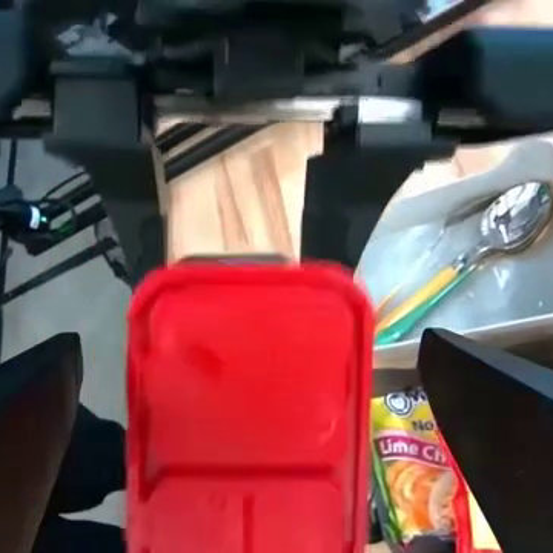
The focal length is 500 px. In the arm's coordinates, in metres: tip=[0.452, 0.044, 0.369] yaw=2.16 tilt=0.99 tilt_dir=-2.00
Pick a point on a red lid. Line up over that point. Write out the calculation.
Red lid: pixel (251, 332)
Spot straight below the gripper: (261, 356)
Offset right in the image ≈ 0.009 m
Offset up in the image ≈ -0.001 m
Image right, in the arm's axes = (cos(yaw), sin(yaw)) = (cos(2.16), sin(2.16)) = (-0.556, 0.831)
Image up, in the arm's axes = (-sin(yaw), cos(yaw)) = (-0.831, -0.556)
Move = offset right * image right + offset up * image up = 0.009 * (-0.556, 0.831) + (-0.001) * (-0.831, -0.556) = (-0.004, 0.008) m
New position = tip + move = (0.452, 0.044) + (-0.004, 0.008) = (0.448, 0.052) m
Length of the move = sqrt((-0.004)^2 + 0.008^2) = 0.009 m
Lined up before the move (within 0.02 m)? 0.009 < 0.02, so yes
